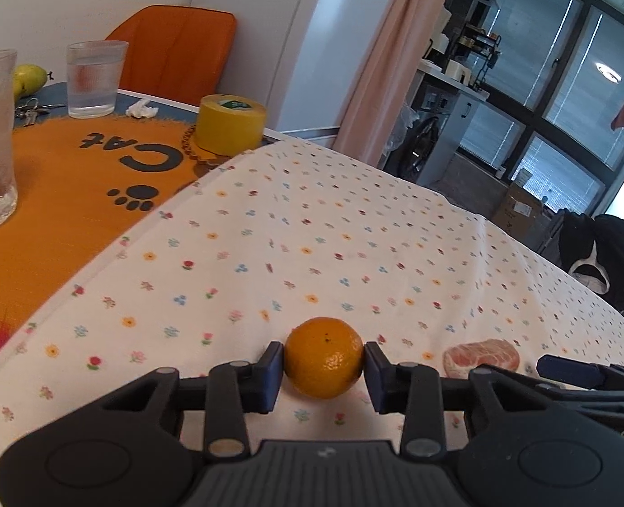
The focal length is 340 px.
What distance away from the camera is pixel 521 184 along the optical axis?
224.7cm

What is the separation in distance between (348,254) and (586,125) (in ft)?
9.04

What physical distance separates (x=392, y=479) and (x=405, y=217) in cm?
33.7

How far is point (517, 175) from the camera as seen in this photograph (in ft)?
7.48

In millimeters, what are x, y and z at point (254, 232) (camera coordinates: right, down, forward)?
(-39, -14, 226)

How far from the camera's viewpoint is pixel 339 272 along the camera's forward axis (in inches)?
9.77

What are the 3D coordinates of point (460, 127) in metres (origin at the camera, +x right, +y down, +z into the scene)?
(1.067, -0.929, 2.160)

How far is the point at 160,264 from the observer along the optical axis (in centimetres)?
19.5

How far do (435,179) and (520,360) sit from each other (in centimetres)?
250.8

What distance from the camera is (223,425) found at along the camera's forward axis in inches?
2.65

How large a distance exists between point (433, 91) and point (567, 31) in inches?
66.28

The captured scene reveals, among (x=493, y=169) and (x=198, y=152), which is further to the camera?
(x=493, y=169)

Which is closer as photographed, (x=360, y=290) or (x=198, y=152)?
(x=360, y=290)

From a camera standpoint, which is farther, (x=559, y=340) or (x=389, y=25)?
(x=389, y=25)

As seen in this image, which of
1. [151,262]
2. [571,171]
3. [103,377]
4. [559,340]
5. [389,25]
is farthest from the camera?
[571,171]

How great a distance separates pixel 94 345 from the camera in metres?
0.14

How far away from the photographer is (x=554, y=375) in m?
0.19

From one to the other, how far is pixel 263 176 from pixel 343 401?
0.655ft

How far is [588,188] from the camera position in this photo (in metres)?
1.96

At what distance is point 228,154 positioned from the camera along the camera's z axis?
35.1 cm

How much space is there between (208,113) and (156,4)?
0.89 meters

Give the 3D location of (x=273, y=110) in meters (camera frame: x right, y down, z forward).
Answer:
(-0.104, -0.375, 0.827)

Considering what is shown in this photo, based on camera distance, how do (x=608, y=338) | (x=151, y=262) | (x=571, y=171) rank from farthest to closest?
1. (x=571, y=171)
2. (x=608, y=338)
3. (x=151, y=262)
